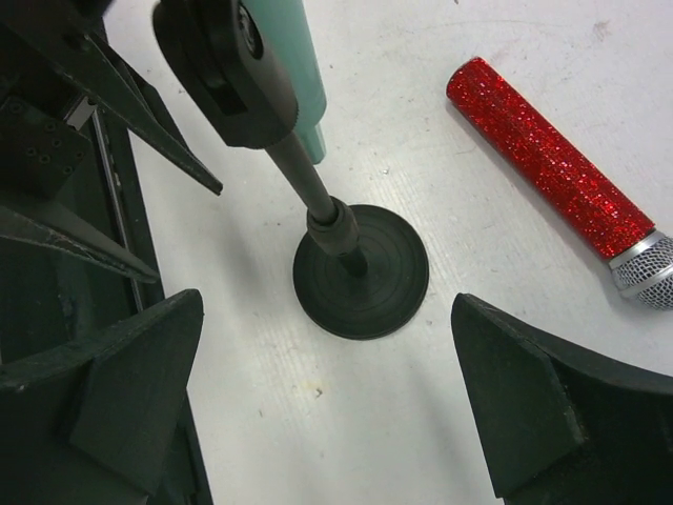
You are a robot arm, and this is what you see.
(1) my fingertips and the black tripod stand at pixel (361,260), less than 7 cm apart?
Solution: no
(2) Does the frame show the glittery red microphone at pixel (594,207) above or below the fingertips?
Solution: above
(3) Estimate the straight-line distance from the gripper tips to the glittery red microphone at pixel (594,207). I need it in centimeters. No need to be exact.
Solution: 23 cm
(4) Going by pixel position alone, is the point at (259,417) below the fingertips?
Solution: yes
